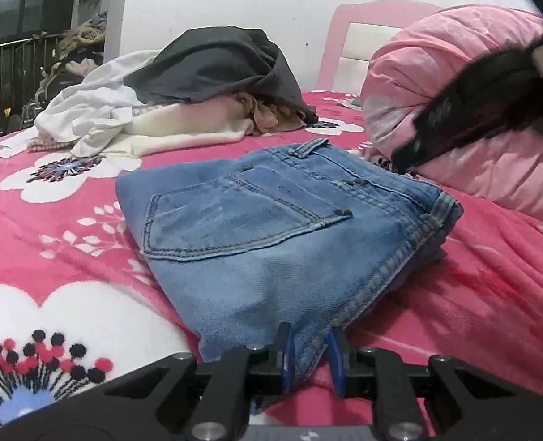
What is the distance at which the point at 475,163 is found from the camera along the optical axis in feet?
1.402

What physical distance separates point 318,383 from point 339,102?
4.177 ft

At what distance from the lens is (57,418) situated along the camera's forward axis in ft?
0.177

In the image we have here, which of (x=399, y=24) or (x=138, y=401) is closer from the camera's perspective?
(x=138, y=401)

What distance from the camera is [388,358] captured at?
0.300 ft

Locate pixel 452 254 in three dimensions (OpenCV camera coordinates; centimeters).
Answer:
(16.8, 2.8, 27.9)

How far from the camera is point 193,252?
192mm

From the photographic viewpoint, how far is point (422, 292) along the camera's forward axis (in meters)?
0.223

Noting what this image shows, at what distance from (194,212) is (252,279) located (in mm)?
81

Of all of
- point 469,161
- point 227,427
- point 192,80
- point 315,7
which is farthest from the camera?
point 315,7

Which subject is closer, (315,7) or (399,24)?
(399,24)

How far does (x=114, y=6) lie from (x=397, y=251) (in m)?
2.107

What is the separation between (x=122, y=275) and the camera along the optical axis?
21.5 cm

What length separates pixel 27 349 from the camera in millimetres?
147

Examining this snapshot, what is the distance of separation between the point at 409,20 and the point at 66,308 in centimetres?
154.8

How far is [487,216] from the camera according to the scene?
36.6 cm

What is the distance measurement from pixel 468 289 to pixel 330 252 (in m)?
0.138

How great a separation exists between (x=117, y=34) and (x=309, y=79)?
1129mm

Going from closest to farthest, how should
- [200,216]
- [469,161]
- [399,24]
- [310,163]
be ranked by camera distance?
[200,216]
[310,163]
[469,161]
[399,24]

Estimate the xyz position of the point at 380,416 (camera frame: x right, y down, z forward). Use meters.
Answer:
(0.023, 0.042, 0.060)

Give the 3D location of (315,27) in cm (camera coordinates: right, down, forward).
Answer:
(20.1, -102.1, 153.7)

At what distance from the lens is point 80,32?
164.8 cm

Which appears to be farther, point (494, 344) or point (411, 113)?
point (411, 113)
